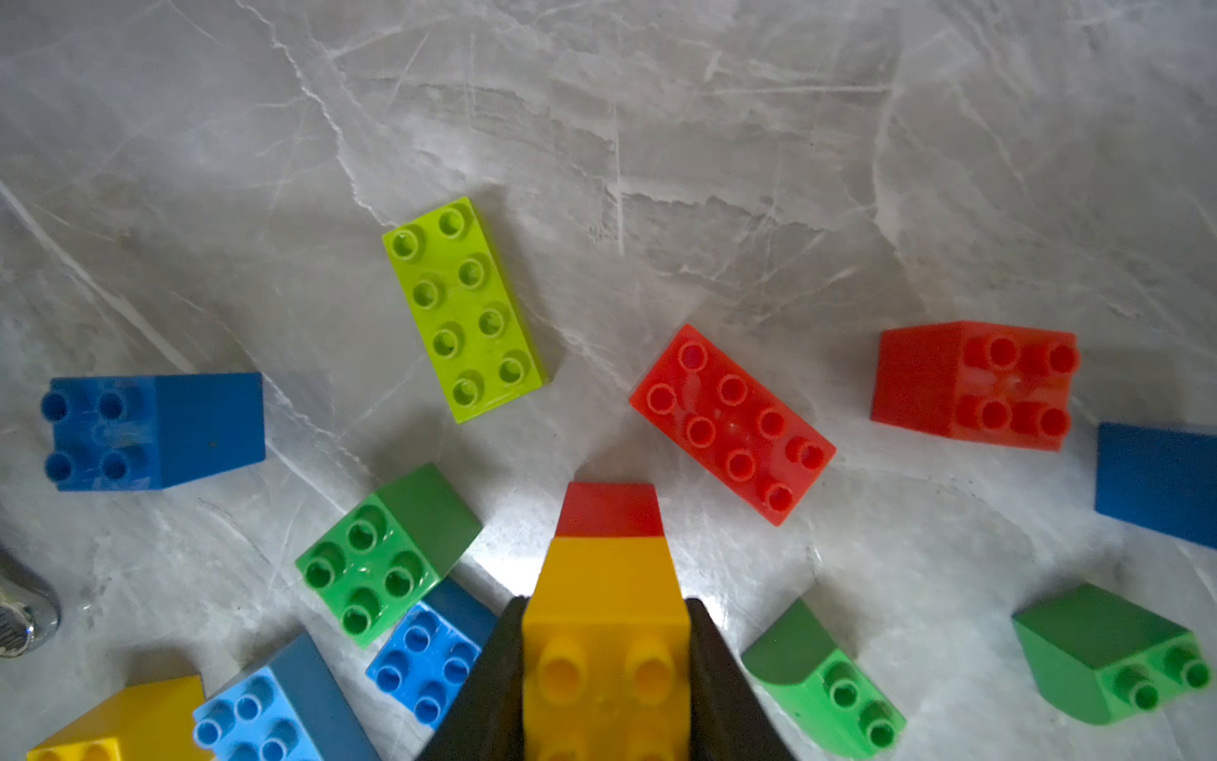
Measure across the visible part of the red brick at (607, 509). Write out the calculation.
True size ~ 3.1 cm
Edge pixels: (561, 509), (659, 511)
Size in the image = sqrt((659 - 561)**2 + (511 - 509)**2) = 98 px
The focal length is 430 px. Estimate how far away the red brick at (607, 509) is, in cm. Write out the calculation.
Depth = focal length * true size / size in the image = 430 * 3.1 / 98 = 13.6 cm
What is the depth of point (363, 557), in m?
0.12
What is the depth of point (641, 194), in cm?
15.7
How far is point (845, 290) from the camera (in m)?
0.16
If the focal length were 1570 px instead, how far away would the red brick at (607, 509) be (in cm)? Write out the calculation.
Depth = focal length * true size / size in the image = 1570 * 3.1 / 98 = 49.7 cm
